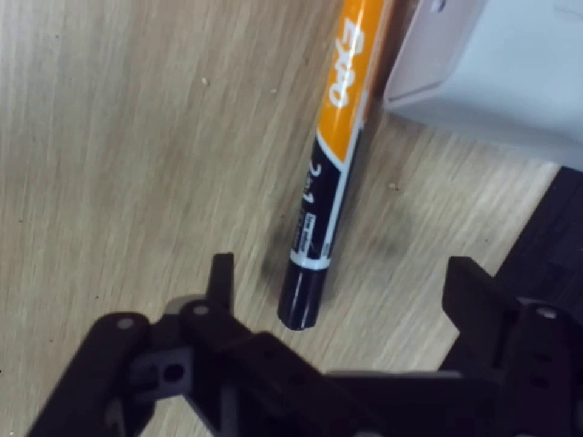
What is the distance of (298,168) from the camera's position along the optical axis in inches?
6.69

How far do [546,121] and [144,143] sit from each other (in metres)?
0.128

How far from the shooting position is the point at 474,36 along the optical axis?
9.8cm

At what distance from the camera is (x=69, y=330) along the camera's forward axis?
0.198 meters

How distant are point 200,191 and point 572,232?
43.62 inches

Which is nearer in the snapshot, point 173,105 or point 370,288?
point 173,105

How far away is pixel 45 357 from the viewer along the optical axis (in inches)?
8.04

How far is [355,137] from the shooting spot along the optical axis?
0.148 metres

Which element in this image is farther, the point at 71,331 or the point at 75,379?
the point at 71,331

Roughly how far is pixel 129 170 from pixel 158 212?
2.0 cm

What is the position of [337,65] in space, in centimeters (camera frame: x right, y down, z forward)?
(1.4, -4.7, 13.9)

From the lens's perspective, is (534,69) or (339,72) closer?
(534,69)

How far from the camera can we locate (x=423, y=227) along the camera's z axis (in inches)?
7.08

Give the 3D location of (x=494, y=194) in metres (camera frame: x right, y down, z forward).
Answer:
(0.077, -0.009, 0.175)

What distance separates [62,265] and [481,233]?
0.570 feet

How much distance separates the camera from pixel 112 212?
0.176 meters

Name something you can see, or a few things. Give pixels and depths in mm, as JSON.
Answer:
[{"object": "power strip", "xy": [528, 79], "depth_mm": 102}, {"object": "marker", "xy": [325, 189], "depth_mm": 152}]

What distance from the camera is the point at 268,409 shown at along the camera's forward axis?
84 mm
